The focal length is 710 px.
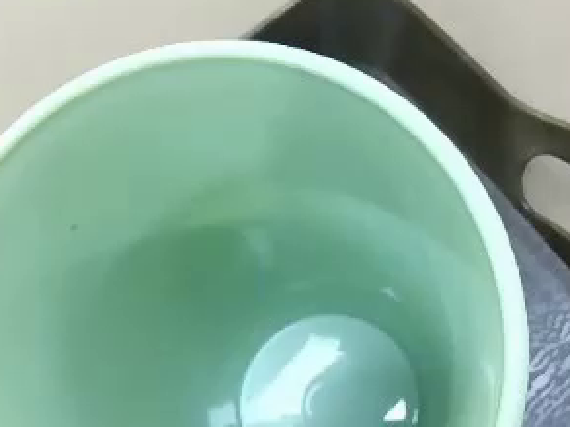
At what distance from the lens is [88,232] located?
0.382 feet

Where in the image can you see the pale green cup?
(211,359)

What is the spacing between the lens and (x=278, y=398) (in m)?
0.20

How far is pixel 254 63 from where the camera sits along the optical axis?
0.09 metres

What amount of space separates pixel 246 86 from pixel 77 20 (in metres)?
0.21

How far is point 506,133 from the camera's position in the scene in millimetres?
258

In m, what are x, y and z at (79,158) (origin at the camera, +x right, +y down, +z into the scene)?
(-0.031, -0.009, 0.103)

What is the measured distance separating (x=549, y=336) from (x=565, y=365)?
0.039 feet

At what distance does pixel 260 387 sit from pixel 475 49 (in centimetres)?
16.0

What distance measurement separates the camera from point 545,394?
229 mm

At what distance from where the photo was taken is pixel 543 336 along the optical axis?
235 millimetres

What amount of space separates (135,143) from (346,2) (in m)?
0.18

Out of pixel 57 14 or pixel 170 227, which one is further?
pixel 57 14

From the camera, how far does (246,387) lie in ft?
0.64

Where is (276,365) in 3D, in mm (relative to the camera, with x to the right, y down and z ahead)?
(-2, 43, 197)

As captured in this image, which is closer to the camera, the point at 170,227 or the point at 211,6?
the point at 170,227

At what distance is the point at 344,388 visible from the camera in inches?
7.66
